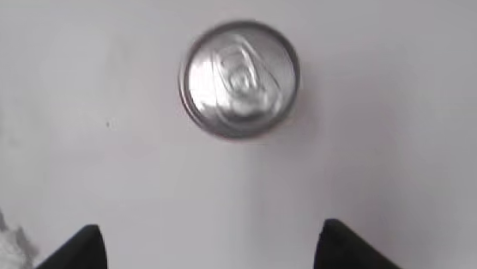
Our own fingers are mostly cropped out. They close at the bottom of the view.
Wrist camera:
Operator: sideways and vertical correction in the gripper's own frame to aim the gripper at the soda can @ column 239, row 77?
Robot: right: 14 millimetres / up: 34 millimetres
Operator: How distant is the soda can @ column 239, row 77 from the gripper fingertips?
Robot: about 93 millimetres
